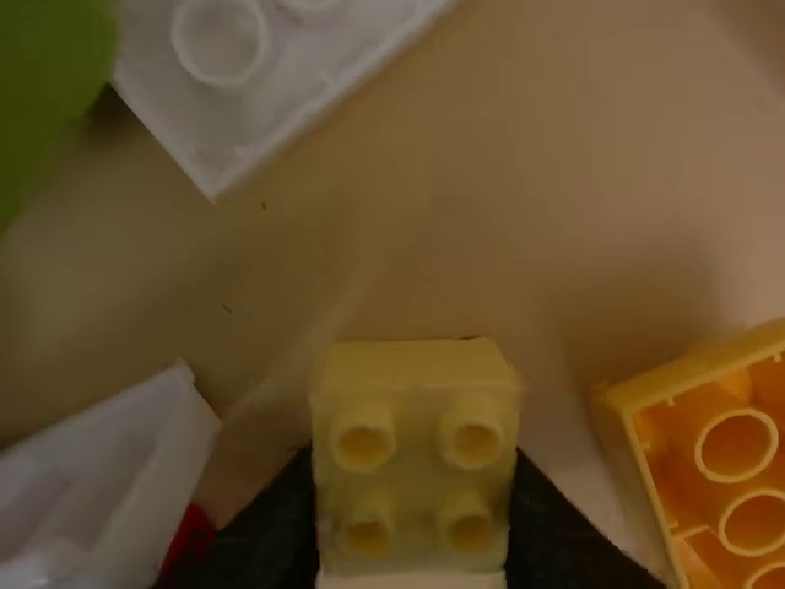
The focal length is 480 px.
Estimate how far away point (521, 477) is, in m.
0.08
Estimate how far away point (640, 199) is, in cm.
8.4
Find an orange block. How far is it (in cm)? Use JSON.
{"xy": [736, 454], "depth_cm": 7.7}
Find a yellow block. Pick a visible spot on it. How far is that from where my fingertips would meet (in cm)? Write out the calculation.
Where the fingertips would meet: at (405, 473), depth: about 9.5 cm
Yellow block: at (415, 449), depth: about 7.5 cm
Forward = object depth - fingertip depth = 7.5 - 9.5 = -2.0 cm
Right of the fingertips: about 0.1 cm
Down from the fingertips: about -1.1 cm
Distance = sqrt(forward^2 + right^2 + down^2) = sqrt((-2.0)^2 + 0.1^2 + (-1.1)^2) = 2.3 cm
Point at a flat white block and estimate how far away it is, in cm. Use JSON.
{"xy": [276, 74], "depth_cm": 6.7}
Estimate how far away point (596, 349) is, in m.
0.09
